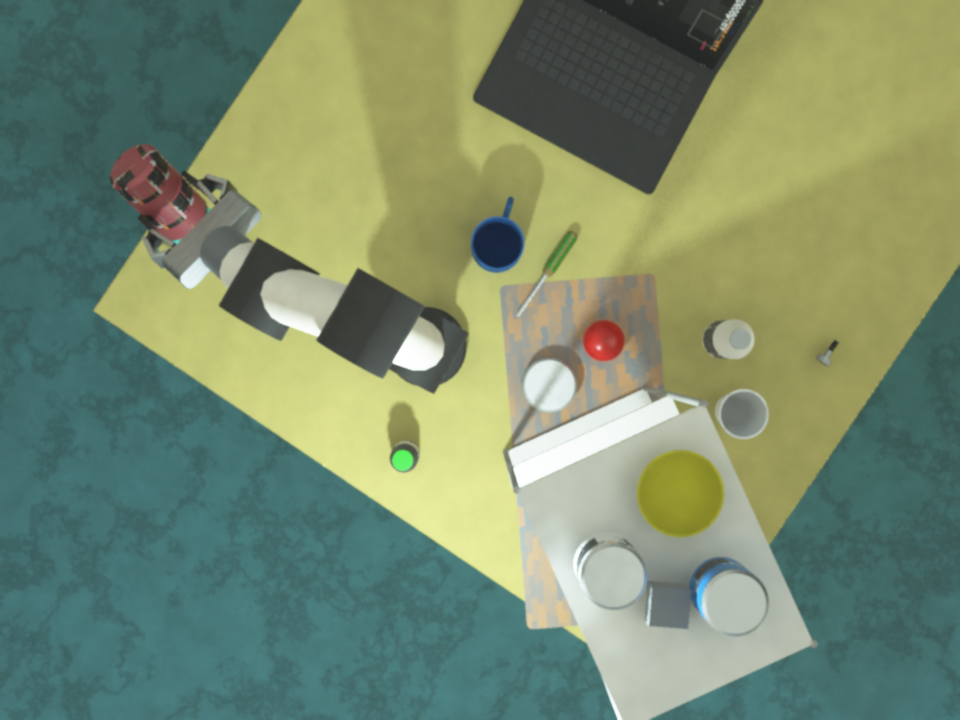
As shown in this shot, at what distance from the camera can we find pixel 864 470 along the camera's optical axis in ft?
10.841

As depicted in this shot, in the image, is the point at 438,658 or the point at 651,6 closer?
the point at 651,6

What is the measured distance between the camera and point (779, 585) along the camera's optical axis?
182.9 cm

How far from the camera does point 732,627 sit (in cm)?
171.9

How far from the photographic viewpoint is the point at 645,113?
2451mm

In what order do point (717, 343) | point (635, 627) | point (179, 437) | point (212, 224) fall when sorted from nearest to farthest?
point (635, 627) → point (212, 224) → point (717, 343) → point (179, 437)

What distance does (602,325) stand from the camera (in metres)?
2.416

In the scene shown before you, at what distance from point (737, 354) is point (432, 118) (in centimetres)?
60.4

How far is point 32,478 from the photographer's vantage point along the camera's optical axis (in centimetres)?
329.7

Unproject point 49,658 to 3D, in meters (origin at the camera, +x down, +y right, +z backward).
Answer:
(0.629, -0.906, -3.301)

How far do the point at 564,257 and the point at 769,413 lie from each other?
0.406 metres

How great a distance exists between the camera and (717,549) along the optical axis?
182.8 cm

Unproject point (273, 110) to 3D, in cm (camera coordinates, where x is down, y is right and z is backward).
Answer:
(-39.2, -32.4, -246.2)

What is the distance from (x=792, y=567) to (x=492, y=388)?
1125 millimetres

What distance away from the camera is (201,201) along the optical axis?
7.535ft

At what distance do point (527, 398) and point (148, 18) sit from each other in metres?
1.385

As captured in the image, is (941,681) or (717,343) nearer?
(717,343)
